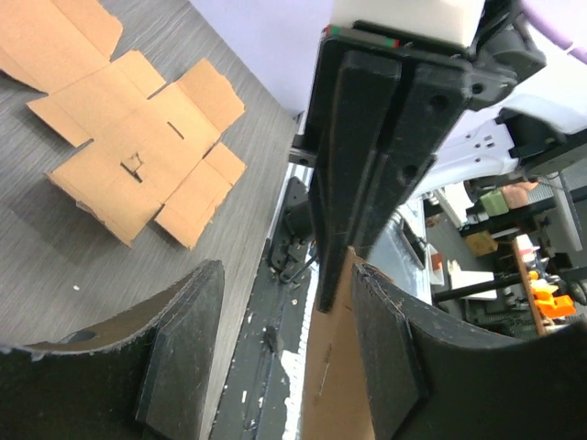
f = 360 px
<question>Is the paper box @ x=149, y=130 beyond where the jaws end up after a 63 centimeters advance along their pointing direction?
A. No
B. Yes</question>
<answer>A. No</answer>
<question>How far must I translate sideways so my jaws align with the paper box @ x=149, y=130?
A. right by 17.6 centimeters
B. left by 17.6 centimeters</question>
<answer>B. left by 17.6 centimeters</answer>
